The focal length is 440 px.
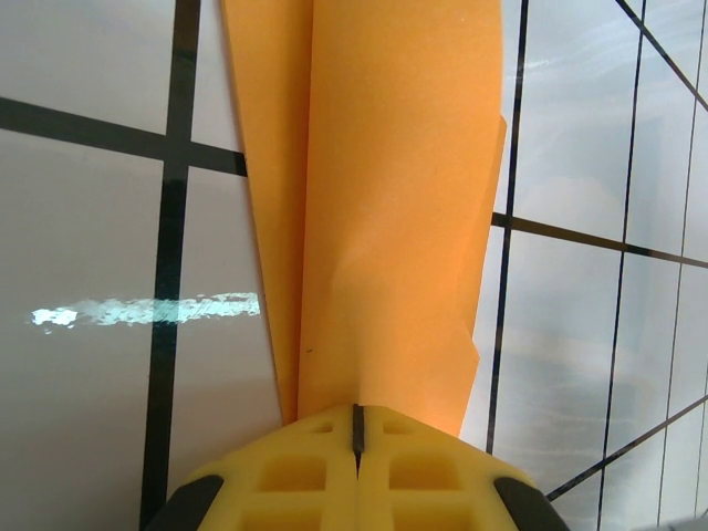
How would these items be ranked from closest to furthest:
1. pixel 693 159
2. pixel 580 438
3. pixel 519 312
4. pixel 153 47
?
pixel 153 47 → pixel 519 312 → pixel 580 438 → pixel 693 159

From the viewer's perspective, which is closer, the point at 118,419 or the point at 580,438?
the point at 118,419

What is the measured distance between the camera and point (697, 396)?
315mm

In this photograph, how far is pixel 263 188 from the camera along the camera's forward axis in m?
0.08

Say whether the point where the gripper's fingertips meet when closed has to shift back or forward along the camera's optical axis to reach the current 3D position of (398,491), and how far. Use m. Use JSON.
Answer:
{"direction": "back", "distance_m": 0.033}

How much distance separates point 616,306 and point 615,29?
119 millimetres

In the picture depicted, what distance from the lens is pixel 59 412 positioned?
0.06m

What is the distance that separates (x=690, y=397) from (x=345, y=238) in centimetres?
33.3

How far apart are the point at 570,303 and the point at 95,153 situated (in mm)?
162

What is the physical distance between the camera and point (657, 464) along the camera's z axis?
0.26m

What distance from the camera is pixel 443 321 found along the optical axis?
10.9cm

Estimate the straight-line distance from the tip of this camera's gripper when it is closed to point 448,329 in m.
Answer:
0.04

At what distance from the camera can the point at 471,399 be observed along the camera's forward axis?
5.01 inches

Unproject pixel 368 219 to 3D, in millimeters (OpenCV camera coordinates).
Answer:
(3, -10, 89)

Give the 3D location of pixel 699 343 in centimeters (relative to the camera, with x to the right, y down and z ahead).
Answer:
(24.7, 5.4, 30.8)

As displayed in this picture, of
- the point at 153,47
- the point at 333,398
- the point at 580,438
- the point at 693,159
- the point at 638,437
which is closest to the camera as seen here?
the point at 153,47

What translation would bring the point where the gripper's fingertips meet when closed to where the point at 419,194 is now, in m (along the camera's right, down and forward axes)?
(0.013, -0.050, 0.002)

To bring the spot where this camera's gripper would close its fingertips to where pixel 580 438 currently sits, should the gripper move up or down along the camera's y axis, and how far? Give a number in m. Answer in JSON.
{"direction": "down", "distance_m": 0.037}

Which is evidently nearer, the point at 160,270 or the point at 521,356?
the point at 160,270

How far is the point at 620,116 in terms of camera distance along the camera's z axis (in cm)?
18.8

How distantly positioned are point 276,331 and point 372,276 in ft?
0.08

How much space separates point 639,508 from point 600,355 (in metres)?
0.12

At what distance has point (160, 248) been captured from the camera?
2.72 inches

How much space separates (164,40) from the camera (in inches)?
2.65

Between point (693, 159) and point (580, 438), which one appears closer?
point (580, 438)

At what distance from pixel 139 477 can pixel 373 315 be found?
5.1cm

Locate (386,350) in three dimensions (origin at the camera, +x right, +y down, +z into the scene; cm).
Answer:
(0.8, 1.8, 9.5)
